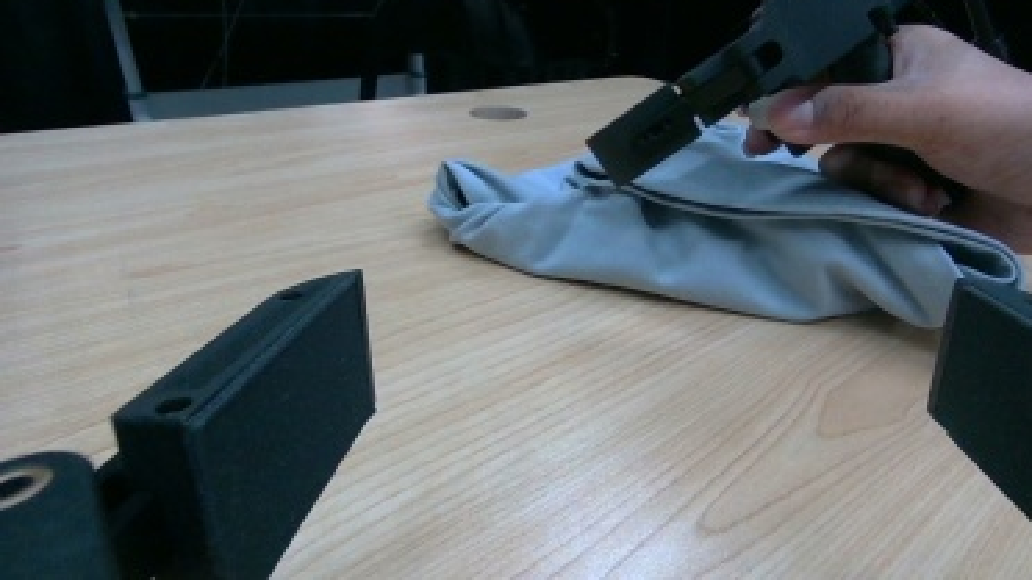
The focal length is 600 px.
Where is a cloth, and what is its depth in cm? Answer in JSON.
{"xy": [733, 234], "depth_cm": 25.7}
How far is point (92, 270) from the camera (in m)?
0.249
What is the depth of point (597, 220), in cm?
26.5
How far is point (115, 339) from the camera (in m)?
0.208
